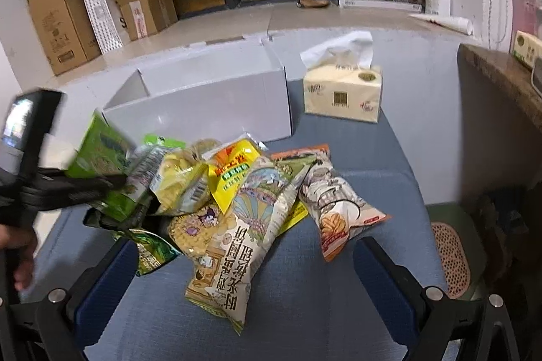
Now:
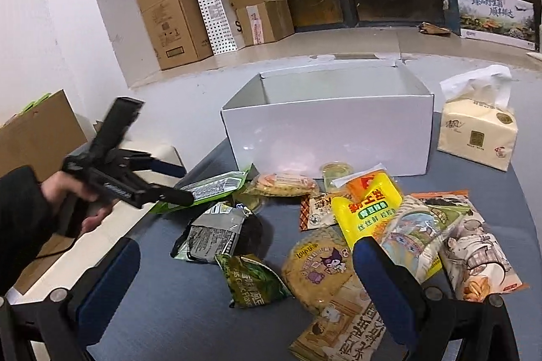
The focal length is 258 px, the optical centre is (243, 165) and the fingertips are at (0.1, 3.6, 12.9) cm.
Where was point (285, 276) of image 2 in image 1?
[170, 234]
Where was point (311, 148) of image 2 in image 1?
[182, 131]
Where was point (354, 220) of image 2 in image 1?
[219, 182]
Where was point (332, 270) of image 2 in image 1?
[206, 225]
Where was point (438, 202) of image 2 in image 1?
[292, 157]
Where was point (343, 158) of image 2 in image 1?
[211, 134]
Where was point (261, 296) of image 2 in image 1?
[156, 258]
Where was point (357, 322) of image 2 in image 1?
[223, 263]
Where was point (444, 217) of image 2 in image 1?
[288, 169]
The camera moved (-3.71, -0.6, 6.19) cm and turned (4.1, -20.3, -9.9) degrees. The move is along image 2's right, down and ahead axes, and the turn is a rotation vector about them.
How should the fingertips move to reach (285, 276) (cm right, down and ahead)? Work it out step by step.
Same point in image 1: (170, 234)
Lens distortion: too large to triangulate
Estimated depth ~ 22.7 cm
Right of the camera ~ 4.0 cm
Down from the camera ~ 10.6 cm
Offset = (right, down, depth) - fingertips = (4.0, 10.6, 22.7) - (0.1, 3.6, 12.9) = (3.9, 7.0, 9.8) cm
Between the fingers? no
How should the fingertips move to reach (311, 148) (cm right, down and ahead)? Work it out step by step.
Same point in image 1: (182, 131)
Lens distortion: too large to triangulate
Estimated depth ~ 33.5 cm
Right of the camera ~ 9.2 cm
Down from the camera ~ -2.3 cm
Offset = (right, down, depth) - fingertips = (9.2, -2.3, 33.5) - (0.1, 3.6, 12.9) = (9.1, -5.9, 20.6) cm
Between the fingers? no
